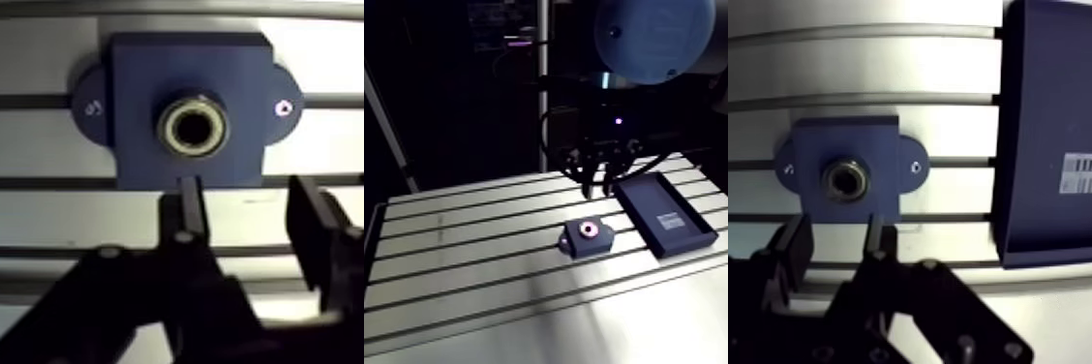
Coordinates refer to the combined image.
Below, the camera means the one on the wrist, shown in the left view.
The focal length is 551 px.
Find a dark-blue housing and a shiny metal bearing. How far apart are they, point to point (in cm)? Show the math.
Dark-blue housing: at (149, 70), depth ≈ 25.1 cm
Shiny metal bearing: at (191, 125), depth ≈ 26.0 cm
Gap across the image ≈ 3.2 cm
Depth gap = 26.0 − 25.1 = 0.9 cm
Distance = √(gap across the image² + depth gap²) = √(3.2² + 0.9²) = 3.3 cm
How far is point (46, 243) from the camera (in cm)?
32.5
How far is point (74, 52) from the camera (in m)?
0.27
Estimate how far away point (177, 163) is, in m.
0.27
